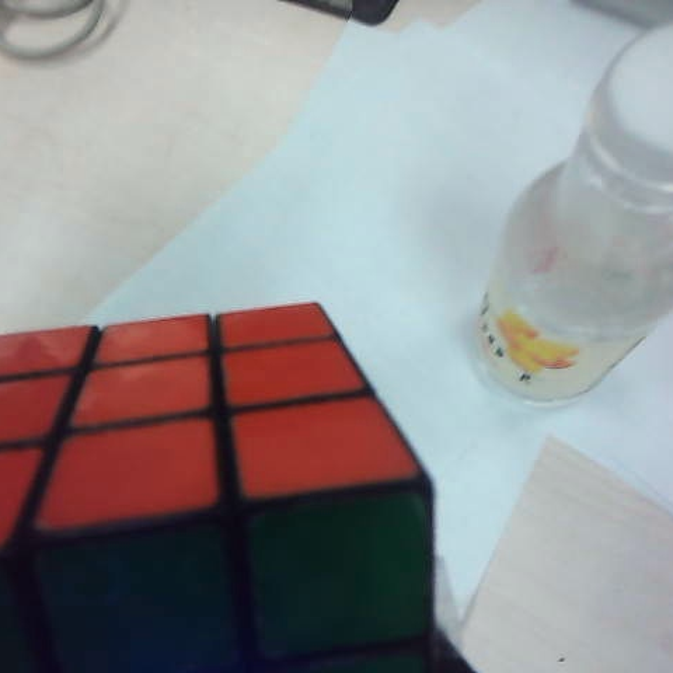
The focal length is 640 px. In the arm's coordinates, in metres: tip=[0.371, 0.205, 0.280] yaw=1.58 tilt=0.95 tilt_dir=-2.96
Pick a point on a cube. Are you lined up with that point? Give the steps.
Cube: at (184, 494)
Going straight down, the gripper lands at: (191, 582)
Offset right in the picture ~ 0.009 m
Offset up in the picture ~ 0.008 m
Picture right, in the arm's axes = (cos(yaw), sin(yaw)) = (cos(1.58), sin(1.58)) = (-0.009, 1.000)
Picture up, in the arm's axes = (-sin(yaw), cos(yaw)) = (-1.000, -0.009)
Move = offset right * picture right + offset up * picture up = 0.009 * (-0.009, 1.000) + 0.008 * (-1.000, -0.009) = (-0.008, 0.009) m
New position = tip + move = (0.371, 0.205) + (-0.008, 0.009) = (0.363, 0.214) m
Distance to move = sqrt((-0.008)**2 + 0.009**2) = 0.012 m
Lined up (within 0.02 m)? 0.012 < 0.02, so yes
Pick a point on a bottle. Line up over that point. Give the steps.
Bottle: at (593, 265)
Going straight down, the gripper lands at: (191, 582)
Offset right in the picture ~ 0.092 m
Offset up in the picture ~ 0.094 m
Picture right, in the arm's axes = (cos(yaw), sin(yaw)) = (cos(1.58), sin(1.58)) = (-0.009, 1.000)
Picture up, in the arm's axes = (-sin(yaw), cos(yaw)) = (-1.000, -0.009)
Move = offset right * picture right + offset up * picture up = 0.092 * (-0.009, 1.000) + 0.094 * (-1.000, -0.009) = (-0.095, 0.091) m
New position = tip + move = (0.371, 0.205) + (-0.095, 0.091) = (0.276, 0.296) m
Distance to move = sqrt((-0.095)**2 + 0.091**2) = 0.132 m
Lined up before the move (within 0.02 m)? 0.132 >= 0.02, so no
